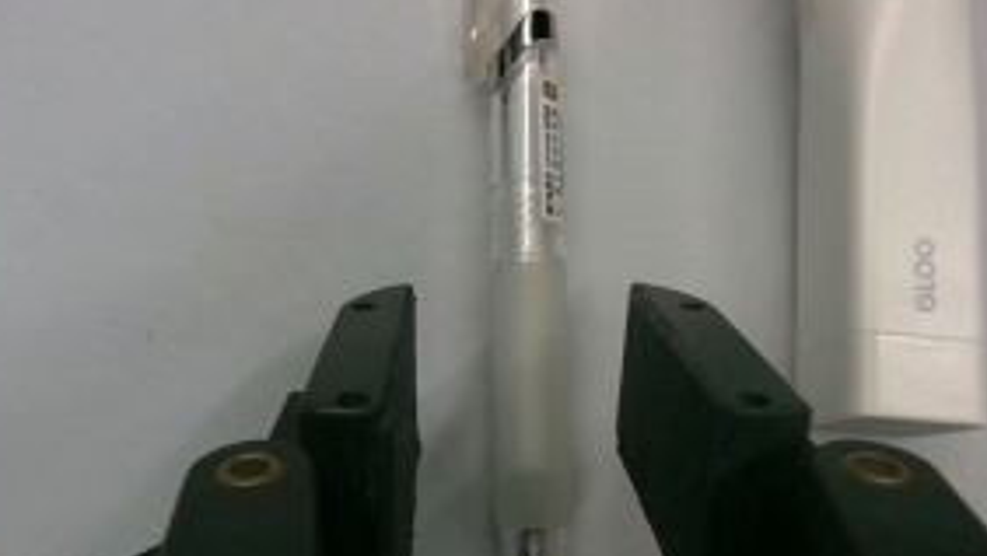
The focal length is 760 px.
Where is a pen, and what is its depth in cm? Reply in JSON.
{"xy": [512, 29], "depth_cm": 12.2}
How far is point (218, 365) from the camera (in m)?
0.12
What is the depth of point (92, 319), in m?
0.12
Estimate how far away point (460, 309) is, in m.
0.12
